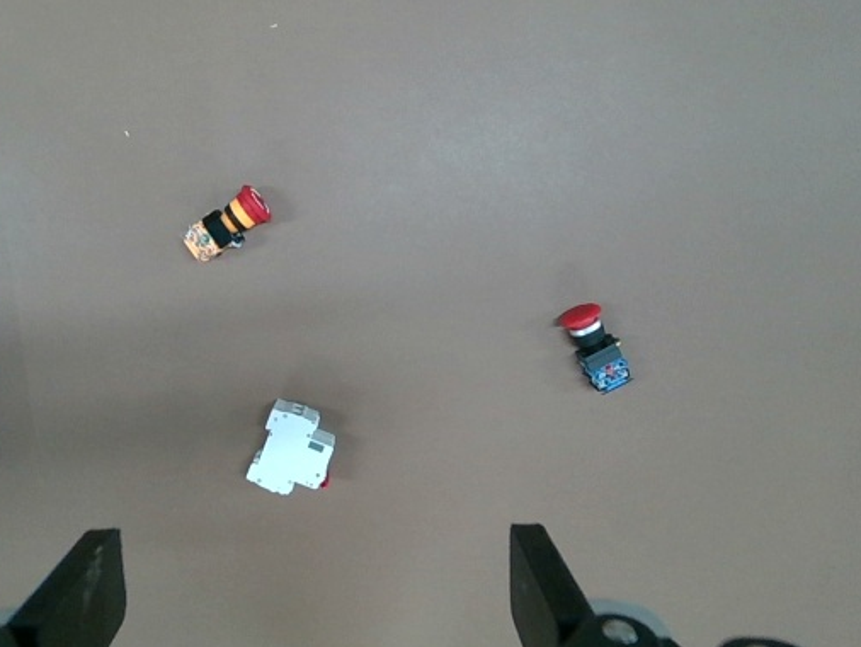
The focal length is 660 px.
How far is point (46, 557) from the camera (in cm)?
66.0
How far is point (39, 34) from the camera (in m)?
0.596
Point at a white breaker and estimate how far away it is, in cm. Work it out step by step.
Pixel: (296, 450)
Edges: (280, 492), (312, 410)
Size in pixels = sqrt((312 - 280)**2 + (492 - 410)**2) = 88 px
Actual size ~ 8.2 cm
Distance from the camera = focal length * actual size / size in pixels = 660 * 8.2 / 88 = 61.5 cm
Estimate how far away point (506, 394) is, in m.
0.631
